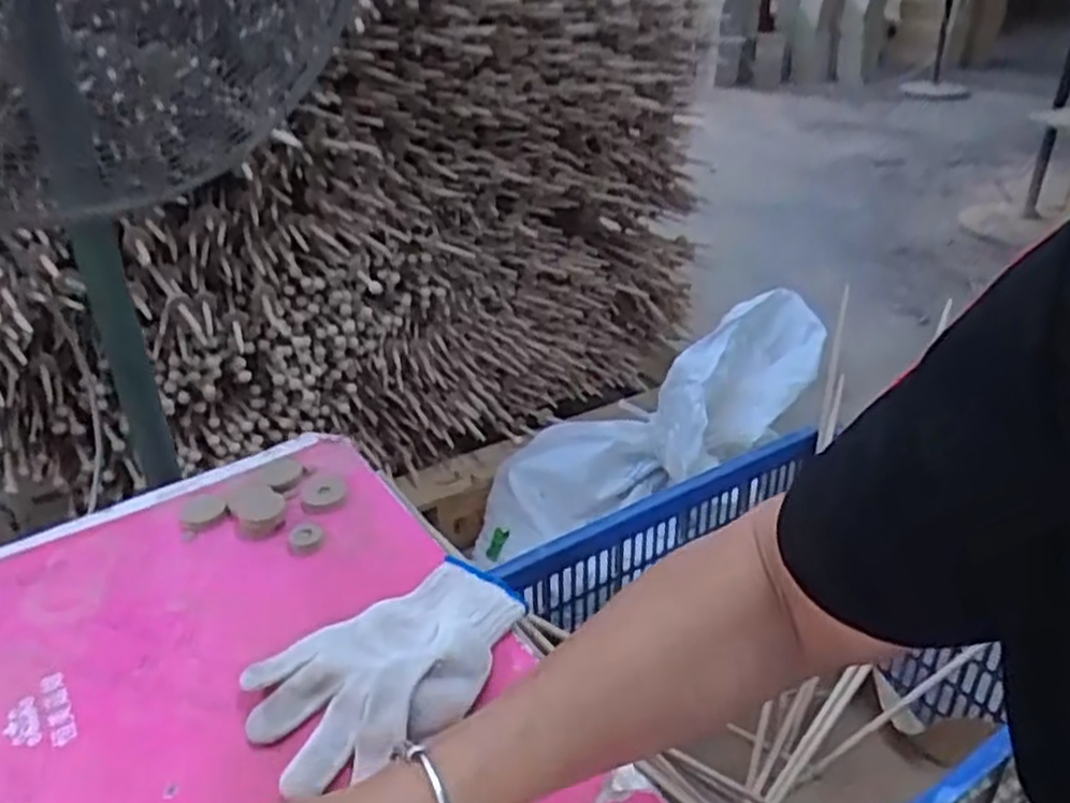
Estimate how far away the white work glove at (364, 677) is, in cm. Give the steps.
Endpoints: (249, 742), (518, 597)
True size: about 18.7 cm
Size in the image = sqrt((518 - 249)^2 + (742 - 597)^2) = 306 px
Focal length: about 850 px
Distance from the camera = focal length * true size / size in the image = 850 * 18.7 / 306 = 51.9 cm
